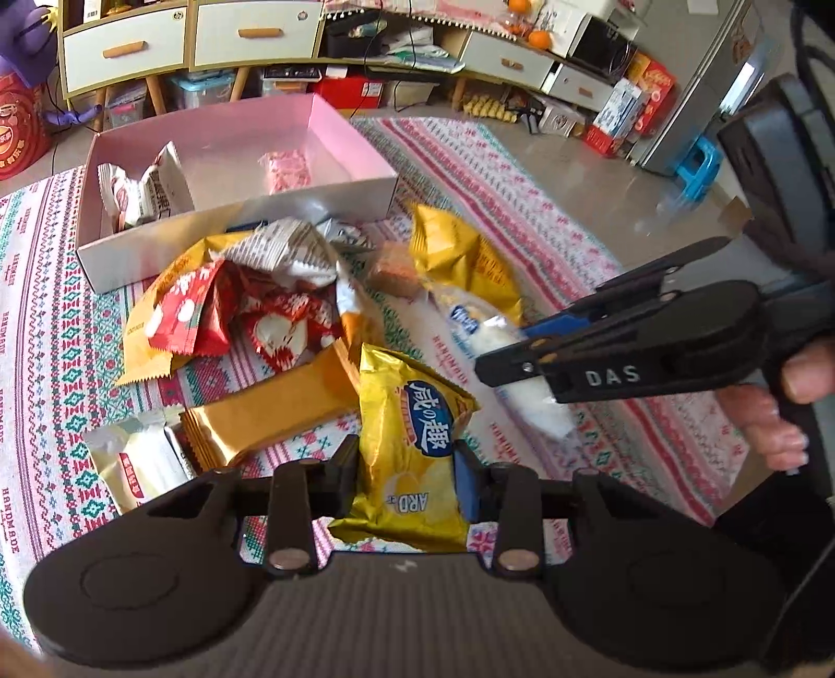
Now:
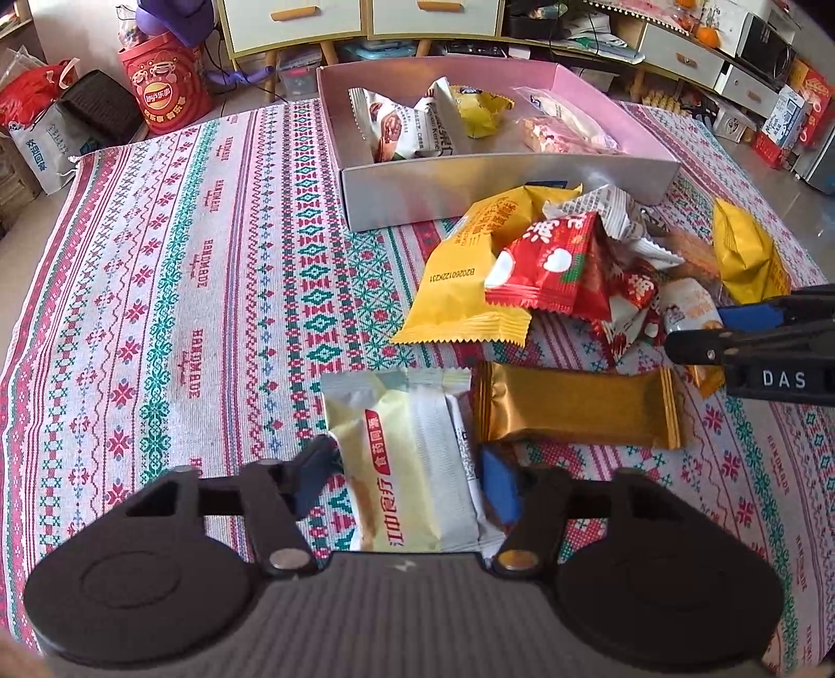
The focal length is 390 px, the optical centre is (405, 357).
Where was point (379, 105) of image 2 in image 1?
[116, 179]
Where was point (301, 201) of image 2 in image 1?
[68, 270]
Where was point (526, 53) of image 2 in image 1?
[342, 72]
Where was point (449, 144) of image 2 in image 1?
[167, 205]
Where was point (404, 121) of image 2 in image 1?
[129, 194]
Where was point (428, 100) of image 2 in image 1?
[152, 169]
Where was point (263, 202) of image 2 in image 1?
[43, 273]
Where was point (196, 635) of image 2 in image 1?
on the gripper
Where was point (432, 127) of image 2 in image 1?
[150, 195]
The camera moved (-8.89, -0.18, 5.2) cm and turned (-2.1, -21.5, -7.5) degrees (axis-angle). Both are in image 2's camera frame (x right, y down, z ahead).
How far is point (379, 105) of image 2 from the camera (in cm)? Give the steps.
Match in image 1: (116, 179)
Lens distortion: too large to triangulate
Depth ≈ 20.9 cm
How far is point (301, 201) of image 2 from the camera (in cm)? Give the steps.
Match in image 1: (68, 270)
Lens distortion: too large to triangulate
Depth ≈ 24.0 cm
